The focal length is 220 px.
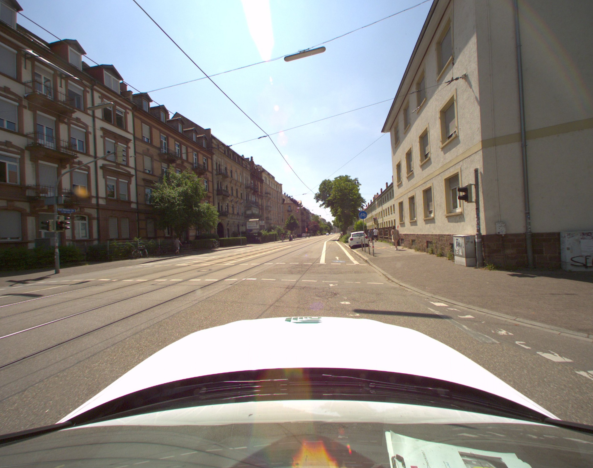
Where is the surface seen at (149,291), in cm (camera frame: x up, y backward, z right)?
(-180, -714, -462)

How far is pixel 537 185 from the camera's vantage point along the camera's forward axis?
21.5 ft

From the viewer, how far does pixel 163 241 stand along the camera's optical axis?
77.1 feet

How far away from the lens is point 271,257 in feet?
51.0

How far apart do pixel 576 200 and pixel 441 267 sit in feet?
12.7

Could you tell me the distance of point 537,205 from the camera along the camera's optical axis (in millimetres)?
6562

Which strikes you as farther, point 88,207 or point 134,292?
point 88,207

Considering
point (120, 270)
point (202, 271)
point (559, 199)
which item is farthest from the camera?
point (120, 270)

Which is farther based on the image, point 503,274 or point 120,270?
point 120,270

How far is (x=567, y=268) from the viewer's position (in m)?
5.96

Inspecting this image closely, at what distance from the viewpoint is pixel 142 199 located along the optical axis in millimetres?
24986

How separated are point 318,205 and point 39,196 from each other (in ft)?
167

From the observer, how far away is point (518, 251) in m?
6.76

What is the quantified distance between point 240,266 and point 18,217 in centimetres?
1680

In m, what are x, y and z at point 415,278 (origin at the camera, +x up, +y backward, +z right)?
(-1.41, -7.16, 3.83)

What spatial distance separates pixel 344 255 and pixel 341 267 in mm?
5127

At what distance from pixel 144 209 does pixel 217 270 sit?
20.1 metres

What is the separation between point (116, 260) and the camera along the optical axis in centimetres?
1738

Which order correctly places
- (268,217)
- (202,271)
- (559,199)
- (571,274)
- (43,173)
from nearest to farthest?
(571,274), (559,199), (202,271), (43,173), (268,217)

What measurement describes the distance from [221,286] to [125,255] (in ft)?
52.0

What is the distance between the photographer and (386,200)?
5254 cm

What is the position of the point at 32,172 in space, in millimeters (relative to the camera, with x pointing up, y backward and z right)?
(4344, -16245, -18827)

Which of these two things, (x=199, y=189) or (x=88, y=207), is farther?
(x=199, y=189)
